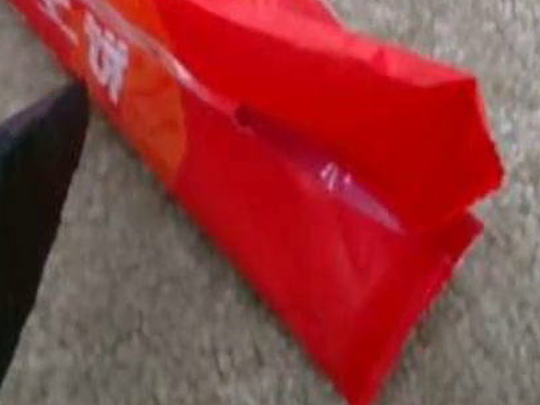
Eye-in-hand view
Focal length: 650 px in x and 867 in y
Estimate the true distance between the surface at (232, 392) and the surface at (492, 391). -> 6 cm
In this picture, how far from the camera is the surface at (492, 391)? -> 14 cm
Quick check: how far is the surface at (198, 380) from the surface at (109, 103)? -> 5 cm
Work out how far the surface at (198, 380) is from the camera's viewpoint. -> 14 cm
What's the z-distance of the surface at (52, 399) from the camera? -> 13 cm
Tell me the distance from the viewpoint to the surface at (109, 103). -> 14 cm
